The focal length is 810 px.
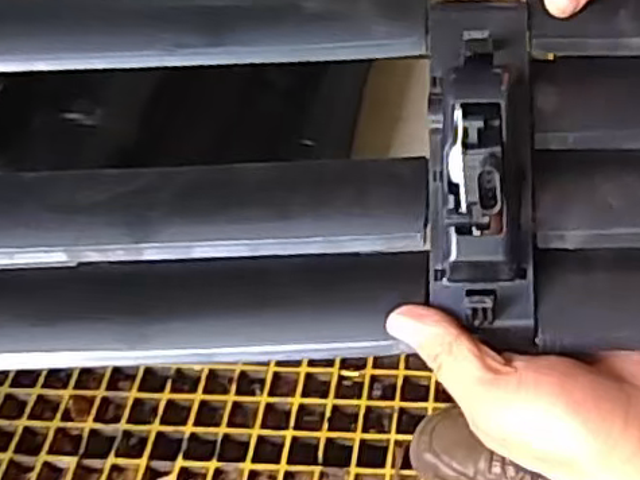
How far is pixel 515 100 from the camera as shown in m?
0.388

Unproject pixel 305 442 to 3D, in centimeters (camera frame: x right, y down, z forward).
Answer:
(-0.9, 22.5, 94.6)

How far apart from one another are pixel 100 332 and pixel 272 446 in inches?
22.00

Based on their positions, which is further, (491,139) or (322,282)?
(322,282)

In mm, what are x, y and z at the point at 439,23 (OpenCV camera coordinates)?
(60, -109, 395)

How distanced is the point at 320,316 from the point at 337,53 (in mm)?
131

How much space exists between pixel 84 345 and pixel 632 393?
0.261 m

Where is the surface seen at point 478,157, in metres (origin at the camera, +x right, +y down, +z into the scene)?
(0.070, -0.037, 0.349)

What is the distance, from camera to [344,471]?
912 millimetres

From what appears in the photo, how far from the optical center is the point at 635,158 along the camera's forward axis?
37.5 cm

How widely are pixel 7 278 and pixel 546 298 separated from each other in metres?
0.272

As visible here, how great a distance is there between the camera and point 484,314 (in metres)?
0.375

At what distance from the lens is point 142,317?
42.7 centimetres

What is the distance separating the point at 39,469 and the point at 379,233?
2.383 ft

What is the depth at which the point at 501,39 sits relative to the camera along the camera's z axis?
1.265ft

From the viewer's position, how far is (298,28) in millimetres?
422

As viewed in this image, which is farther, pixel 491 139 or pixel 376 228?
pixel 376 228

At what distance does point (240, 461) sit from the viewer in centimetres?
95.0

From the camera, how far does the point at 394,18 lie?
0.412 metres

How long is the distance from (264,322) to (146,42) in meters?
0.157
